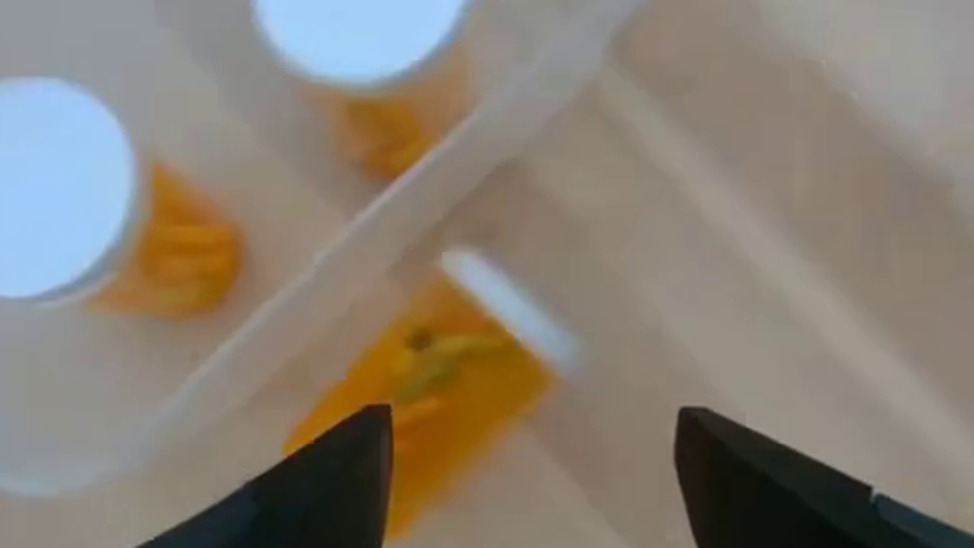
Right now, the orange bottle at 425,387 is 54 millimetres from the gripper tips.
